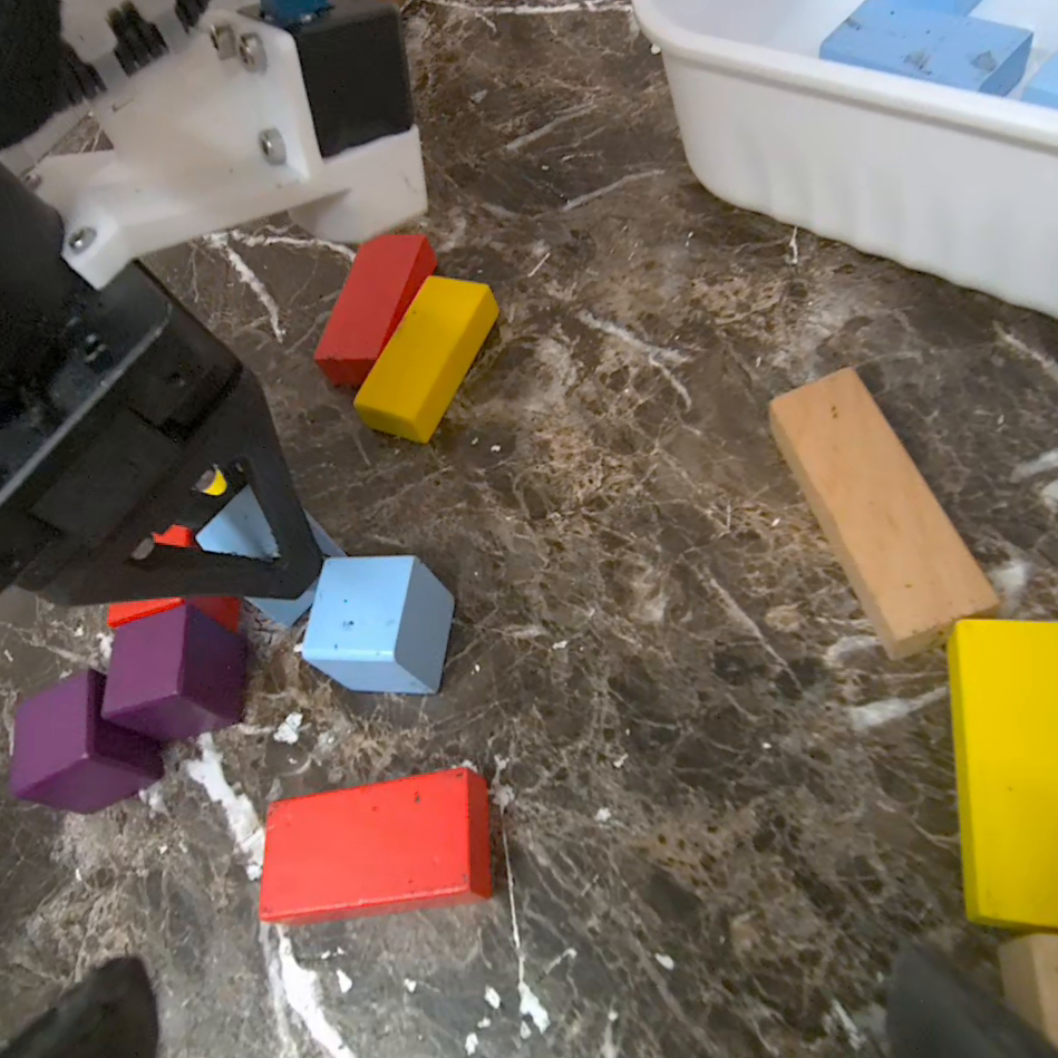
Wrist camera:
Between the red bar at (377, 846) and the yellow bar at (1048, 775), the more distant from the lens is the red bar.
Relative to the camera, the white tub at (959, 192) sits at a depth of 19.3 centimetres.
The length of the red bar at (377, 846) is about 6.3 centimetres.
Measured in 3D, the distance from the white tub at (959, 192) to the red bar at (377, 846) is 21.8 centimetres.
